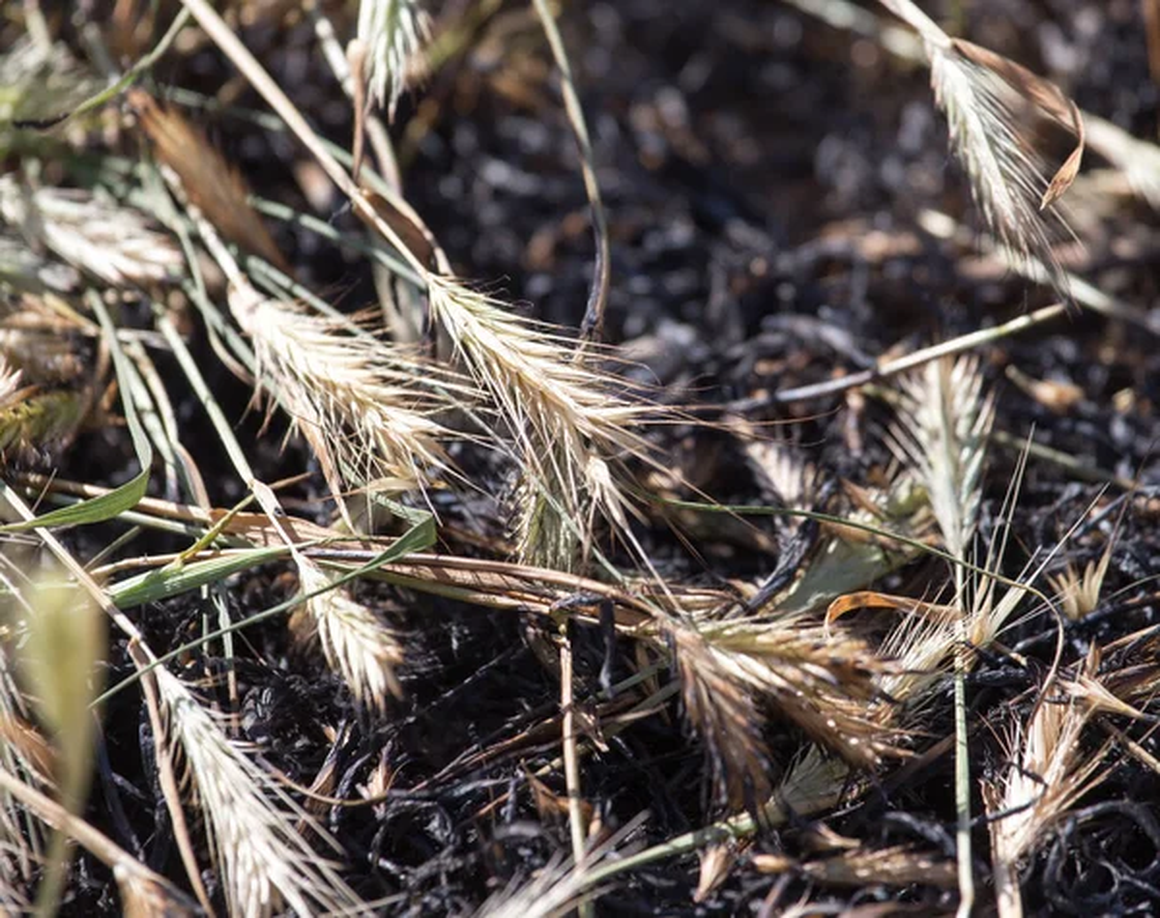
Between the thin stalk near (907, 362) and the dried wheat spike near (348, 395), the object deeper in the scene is the thin stalk.
